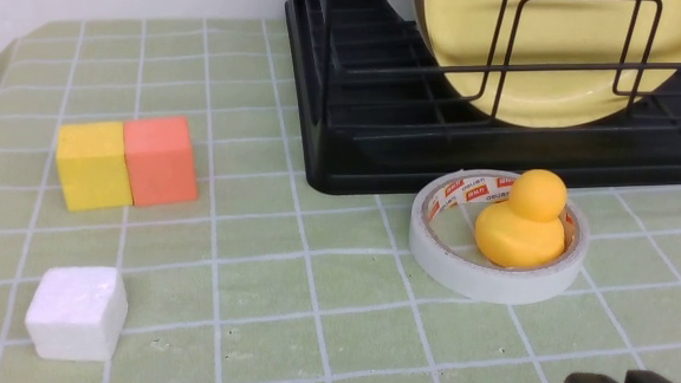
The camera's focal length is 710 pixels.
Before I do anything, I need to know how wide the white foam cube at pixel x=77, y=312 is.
Roughly 45 millimeters.
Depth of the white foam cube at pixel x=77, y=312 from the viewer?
Roughly 322 millimeters.
